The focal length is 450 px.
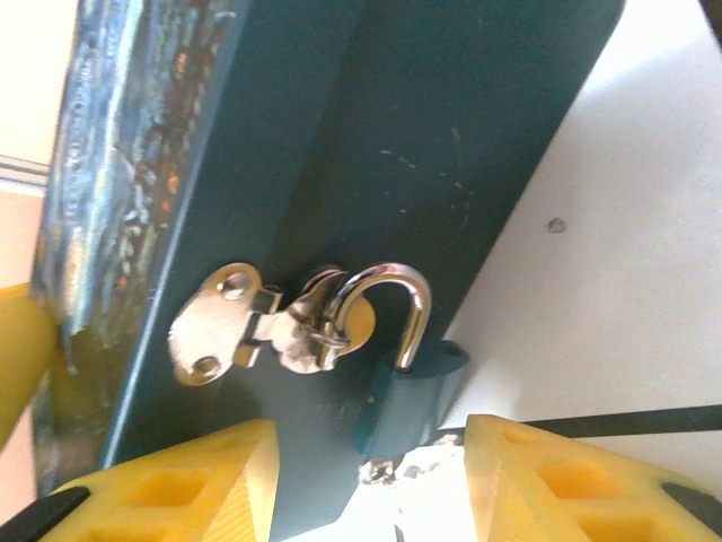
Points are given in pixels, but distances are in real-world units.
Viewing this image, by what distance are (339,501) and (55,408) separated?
7.9 centimetres

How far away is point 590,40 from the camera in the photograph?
0.289 feet

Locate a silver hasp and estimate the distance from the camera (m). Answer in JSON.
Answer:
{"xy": [227, 322], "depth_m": 0.072}

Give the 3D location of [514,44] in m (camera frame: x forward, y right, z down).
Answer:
(0.078, 0.027, -0.041)

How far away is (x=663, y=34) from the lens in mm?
84

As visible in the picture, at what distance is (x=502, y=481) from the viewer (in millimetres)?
70

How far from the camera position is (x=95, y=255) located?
9.0cm

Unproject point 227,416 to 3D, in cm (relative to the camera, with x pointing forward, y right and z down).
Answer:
(8.5, -2.5, 2.7)

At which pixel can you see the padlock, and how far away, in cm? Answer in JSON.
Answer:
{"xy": [412, 390], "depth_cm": 10.0}

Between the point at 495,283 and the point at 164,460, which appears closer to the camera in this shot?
the point at 164,460

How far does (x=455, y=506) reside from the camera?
0.356 ft

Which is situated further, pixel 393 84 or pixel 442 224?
pixel 442 224

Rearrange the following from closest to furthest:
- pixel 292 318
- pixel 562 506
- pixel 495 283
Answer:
1. pixel 562 506
2. pixel 292 318
3. pixel 495 283

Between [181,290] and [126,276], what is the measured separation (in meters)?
0.016

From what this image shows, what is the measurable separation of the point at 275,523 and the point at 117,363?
7.2cm

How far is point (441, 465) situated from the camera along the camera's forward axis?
0.369 ft

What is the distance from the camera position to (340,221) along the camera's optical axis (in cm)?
7.6

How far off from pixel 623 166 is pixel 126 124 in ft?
0.317

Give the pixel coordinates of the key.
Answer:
[379, 465]

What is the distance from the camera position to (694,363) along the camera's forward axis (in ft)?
0.249
